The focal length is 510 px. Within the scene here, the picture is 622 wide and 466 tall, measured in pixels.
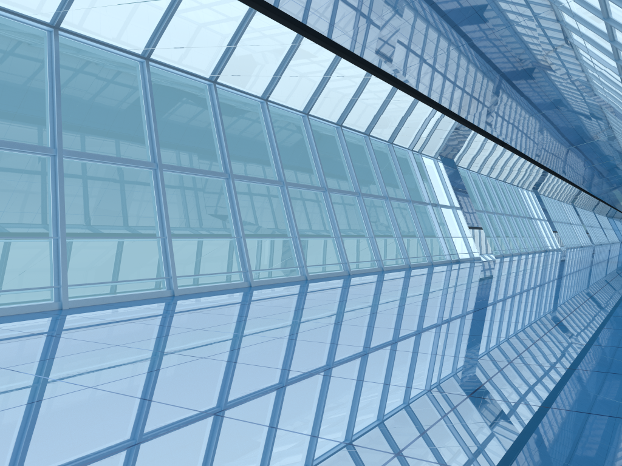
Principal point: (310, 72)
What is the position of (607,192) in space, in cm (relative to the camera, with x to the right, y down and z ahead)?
(1963, 791, 3409)

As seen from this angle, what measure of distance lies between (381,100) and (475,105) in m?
2.14

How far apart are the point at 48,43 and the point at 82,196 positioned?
165ft

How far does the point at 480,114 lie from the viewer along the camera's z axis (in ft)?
39.9

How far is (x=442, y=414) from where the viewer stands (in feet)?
8.36

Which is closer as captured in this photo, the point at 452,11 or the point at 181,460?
the point at 181,460

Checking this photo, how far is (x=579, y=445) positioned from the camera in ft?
7.06

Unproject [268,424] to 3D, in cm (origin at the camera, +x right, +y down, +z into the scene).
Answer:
(-20, 168, 245)

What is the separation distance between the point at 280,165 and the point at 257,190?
32764 mm

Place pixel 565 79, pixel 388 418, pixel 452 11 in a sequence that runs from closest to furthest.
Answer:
pixel 388 418 < pixel 452 11 < pixel 565 79

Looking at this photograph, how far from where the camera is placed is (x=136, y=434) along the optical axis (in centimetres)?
234

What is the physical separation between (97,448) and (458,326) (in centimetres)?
390

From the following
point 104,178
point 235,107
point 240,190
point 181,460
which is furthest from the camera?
point 104,178

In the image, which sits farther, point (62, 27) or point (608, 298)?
point (62, 27)

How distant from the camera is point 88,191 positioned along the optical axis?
53.6 meters

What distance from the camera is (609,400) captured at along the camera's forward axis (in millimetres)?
2731

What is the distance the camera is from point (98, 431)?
2383mm

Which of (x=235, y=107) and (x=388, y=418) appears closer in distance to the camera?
(x=388, y=418)

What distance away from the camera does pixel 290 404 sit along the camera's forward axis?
9.01ft

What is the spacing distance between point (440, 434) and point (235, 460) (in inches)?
36.1

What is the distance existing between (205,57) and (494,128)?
26.4 feet

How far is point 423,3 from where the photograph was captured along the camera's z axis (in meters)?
6.87

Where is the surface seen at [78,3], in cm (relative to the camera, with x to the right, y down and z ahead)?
(-330, -98, 729)
